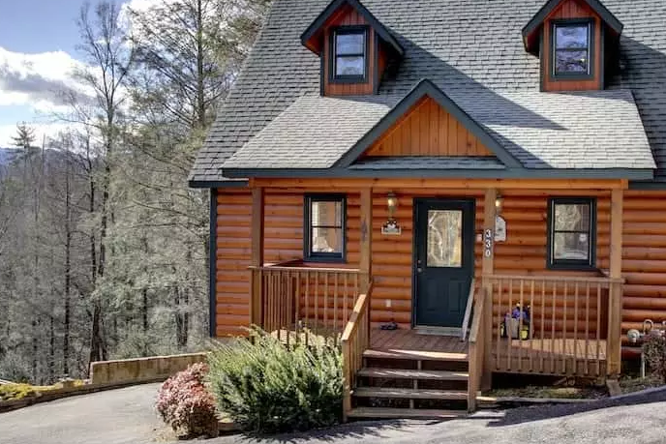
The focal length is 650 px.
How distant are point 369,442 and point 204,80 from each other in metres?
16.7

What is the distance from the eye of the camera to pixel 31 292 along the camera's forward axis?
33.9 metres

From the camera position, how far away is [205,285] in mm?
22475

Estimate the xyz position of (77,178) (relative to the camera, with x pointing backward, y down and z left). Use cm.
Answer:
(-3240, -217, 1267)

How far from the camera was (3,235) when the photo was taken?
34.5 m

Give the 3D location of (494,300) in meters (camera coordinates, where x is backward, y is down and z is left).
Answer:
(-11.28, 1.35, -2.78)

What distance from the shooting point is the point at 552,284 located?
9.90 metres

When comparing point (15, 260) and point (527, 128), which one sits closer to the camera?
point (527, 128)

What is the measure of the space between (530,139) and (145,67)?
1552 centimetres

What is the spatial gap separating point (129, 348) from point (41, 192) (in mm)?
15587

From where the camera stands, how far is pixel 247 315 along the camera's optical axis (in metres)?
12.7

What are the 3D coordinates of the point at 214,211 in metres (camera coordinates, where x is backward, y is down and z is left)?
(-12.61, -0.21, 2.29)

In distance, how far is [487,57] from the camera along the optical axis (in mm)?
13007

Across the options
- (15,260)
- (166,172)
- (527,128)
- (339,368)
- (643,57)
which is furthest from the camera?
(15,260)

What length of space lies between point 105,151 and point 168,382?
1844 centimetres

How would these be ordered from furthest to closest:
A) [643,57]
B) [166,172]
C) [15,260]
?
[15,260] > [166,172] > [643,57]

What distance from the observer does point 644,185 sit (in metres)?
10.2

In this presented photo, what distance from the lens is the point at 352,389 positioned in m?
8.93

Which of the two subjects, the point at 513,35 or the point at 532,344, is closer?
the point at 532,344

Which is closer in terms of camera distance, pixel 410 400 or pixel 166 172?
pixel 410 400

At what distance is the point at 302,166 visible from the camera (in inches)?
404

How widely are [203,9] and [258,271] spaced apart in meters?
13.8

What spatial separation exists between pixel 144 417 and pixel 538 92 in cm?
901
